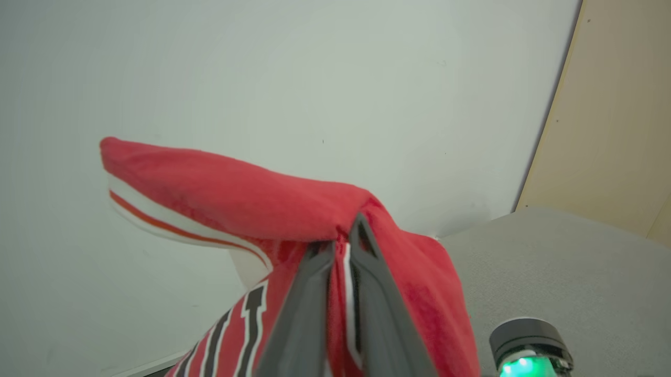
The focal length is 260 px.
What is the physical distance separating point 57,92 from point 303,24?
460 mm

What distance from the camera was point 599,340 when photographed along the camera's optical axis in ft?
1.42

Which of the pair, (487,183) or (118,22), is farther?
(487,183)

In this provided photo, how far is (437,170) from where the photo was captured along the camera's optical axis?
100.4 cm

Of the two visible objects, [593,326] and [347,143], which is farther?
[347,143]

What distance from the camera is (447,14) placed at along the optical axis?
0.77 meters

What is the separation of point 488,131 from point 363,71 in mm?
752

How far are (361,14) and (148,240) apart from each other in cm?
70.5

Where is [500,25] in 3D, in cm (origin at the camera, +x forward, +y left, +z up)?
(92.1, -60.6, 64.2)

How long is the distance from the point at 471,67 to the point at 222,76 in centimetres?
85.8

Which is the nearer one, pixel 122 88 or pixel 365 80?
pixel 122 88

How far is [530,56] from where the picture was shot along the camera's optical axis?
1.11 meters

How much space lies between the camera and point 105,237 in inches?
18.52

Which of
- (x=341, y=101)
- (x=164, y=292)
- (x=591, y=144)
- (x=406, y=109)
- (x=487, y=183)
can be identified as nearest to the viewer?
(x=164, y=292)

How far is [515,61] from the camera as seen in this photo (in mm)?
1063

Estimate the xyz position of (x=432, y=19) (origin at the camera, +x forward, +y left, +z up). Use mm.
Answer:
(744, -282, 530)

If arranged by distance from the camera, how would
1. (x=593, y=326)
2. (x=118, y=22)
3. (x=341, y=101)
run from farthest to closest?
(x=341, y=101) > (x=593, y=326) > (x=118, y=22)

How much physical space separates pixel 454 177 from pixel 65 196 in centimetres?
118.4

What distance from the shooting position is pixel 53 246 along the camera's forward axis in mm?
428

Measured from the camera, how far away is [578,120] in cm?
101.4

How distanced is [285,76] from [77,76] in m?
0.36

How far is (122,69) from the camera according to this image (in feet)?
1.36

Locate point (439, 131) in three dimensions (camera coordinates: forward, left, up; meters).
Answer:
(0.935, -0.376, 0.246)
